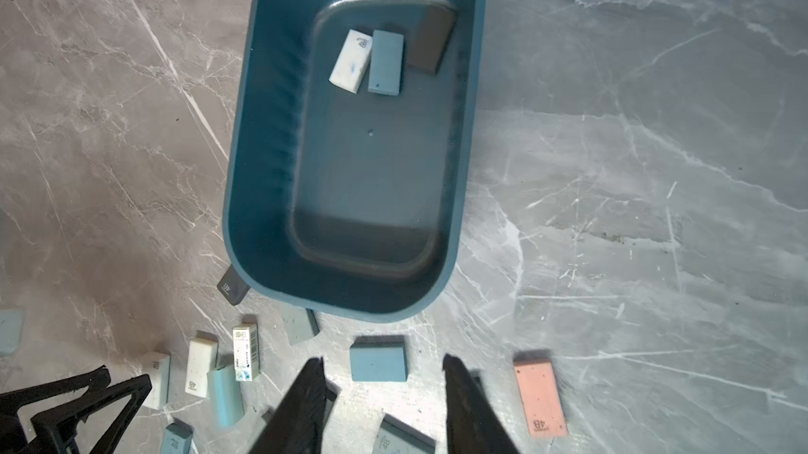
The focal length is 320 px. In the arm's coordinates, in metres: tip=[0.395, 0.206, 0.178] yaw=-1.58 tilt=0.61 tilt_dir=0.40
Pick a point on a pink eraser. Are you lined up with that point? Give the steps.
Pink eraser: pixel (533, 371)
Where the gripper would land, going straight down: (430, 303)
Offset right in the picture ≈ 0.063 m
Offset up in the picture ≈ -0.052 m
Picture right, in the arm's axes = (cos(yaw), sin(yaw)) = (cos(-1.58), sin(-1.58)) = (-0.009, -1.000)
Picture up, in the arm's axes = (-sin(yaw), cos(yaw)) = (1.000, -0.009)
Move = offset right · picture right + offset up · picture up = 0.063 · (-0.009, -1.000) + (-0.052) · (1.000, -0.009) = (-0.053, -0.063) m
Goal = tip + move = (0.395, 0.206) + (-0.053, -0.063) = (0.342, 0.143) m
Distance to move = √((-0.053)² + (-0.063)²) = 0.082 m
Lined up (within 0.02 m)? 0.082 ≥ 0.02, so no
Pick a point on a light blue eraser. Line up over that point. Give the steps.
Light blue eraser: pixel (227, 407)
Where the gripper would land, going straight down: (430, 303)
Offset right in the picture ≈ -0.183 m
Offset up in the picture ≈ -0.108 m
Picture right, in the arm's axes = (cos(yaw), sin(yaw)) = (cos(-1.58), sin(-1.58)) = (-0.009, -1.000)
Picture up, in the arm's axes = (-sin(yaw), cos(yaw)) = (1.000, -0.009)
Move = offset right · picture right + offset up · picture up = -0.183 · (-0.009, -1.000) + (-0.108) · (1.000, -0.009) = (-0.106, 0.184) m
Goal = tip + move = (0.395, 0.206) + (-0.106, 0.184) = (0.289, 0.390) m
Distance to move = √((-0.106)² + 0.184²) = 0.212 m
Already lined up (within 0.02 m)? 0.212 ≥ 0.02, so no
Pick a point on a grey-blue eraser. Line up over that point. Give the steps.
Grey-blue eraser: pixel (386, 41)
Where the gripper would land, going straight down: (430, 303)
Offset right in the picture ≈ -0.041 m
Offset up in the picture ≈ 0.179 m
Picture right, in the arm's axes = (cos(yaw), sin(yaw)) = (cos(-1.58), sin(-1.58)) = (-0.009, -1.000)
Picture up, in the arm's axes = (-sin(yaw), cos(yaw)) = (1.000, -0.009)
Move = offset right · picture right + offset up · picture up = -0.041 · (-0.009, -1.000) + 0.179 · (1.000, -0.009) = (0.179, 0.039) m
Goal = tip + move = (0.395, 0.206) + (0.179, 0.039) = (0.574, 0.245) m
Distance to move = √(0.179² + 0.039²) = 0.183 m
Already lined up (within 0.02 m)? 0.183 ≥ 0.02, so no
